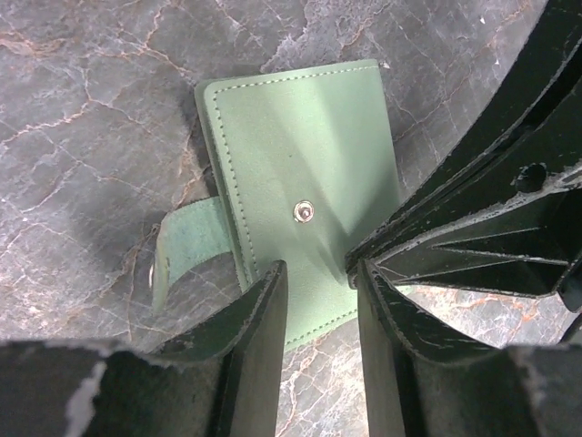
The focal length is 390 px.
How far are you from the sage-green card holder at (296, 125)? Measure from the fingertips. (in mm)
55

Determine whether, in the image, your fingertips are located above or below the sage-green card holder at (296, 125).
below

